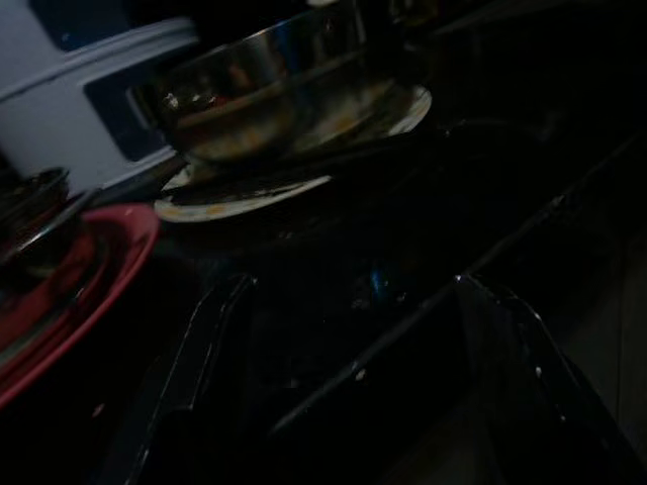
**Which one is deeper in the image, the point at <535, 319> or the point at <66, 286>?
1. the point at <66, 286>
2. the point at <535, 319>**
1

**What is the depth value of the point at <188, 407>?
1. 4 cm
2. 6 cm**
2

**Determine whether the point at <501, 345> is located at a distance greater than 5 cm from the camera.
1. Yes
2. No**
1

